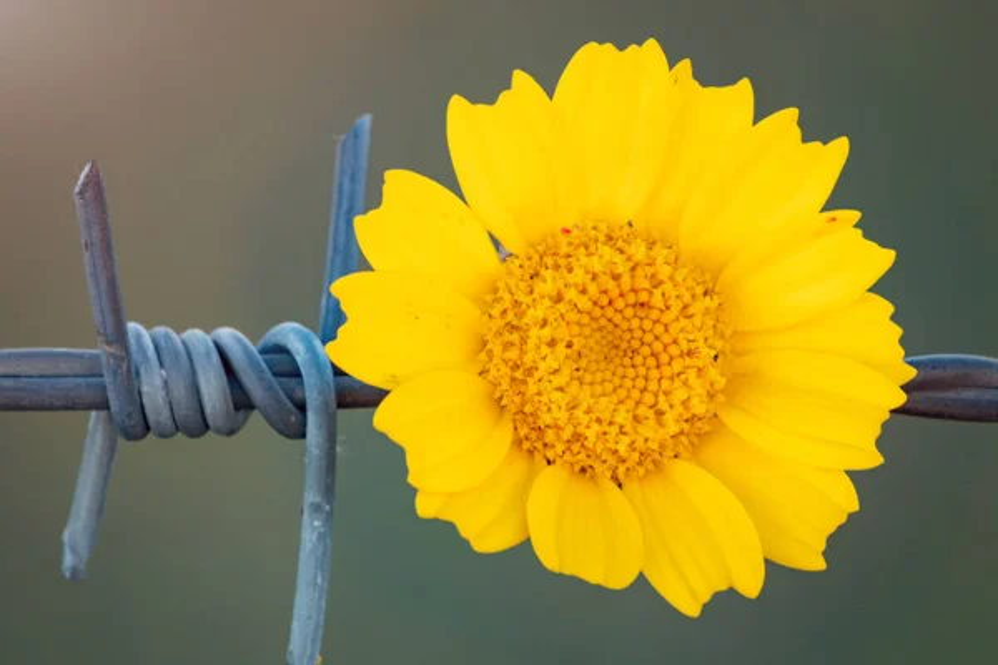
Q1. how far away is the yellow flower at pixel <627, 330> from the camera in this shot
Options: 79 millimetres | 112 millimetres
A1. 112 millimetres

Q2. Is the yellow petal at pixel <842, 338> at less than 68 millimetres from the camera?
Options: No | Yes
A2. No

Q3. What is the depth value of pixel <541, 466>?
Options: 67 millimetres | 165 millimetres | 105 millimetres
A3. 105 millimetres

Q4. From this vantage point, how far off is pixel <546, 210>?
Options: 108 millimetres | 51 millimetres | 24 millimetres
A4. 108 millimetres

Q5. Pixel <702, 434> — depth?
Options: 179 millimetres | 110 millimetres | 42 millimetres | 68 millimetres
A5. 110 millimetres

Q6. Tell me the distance from the viewpoint to pixel <795, 459>.
Options: 209 millimetres | 105 millimetres
A6. 105 millimetres

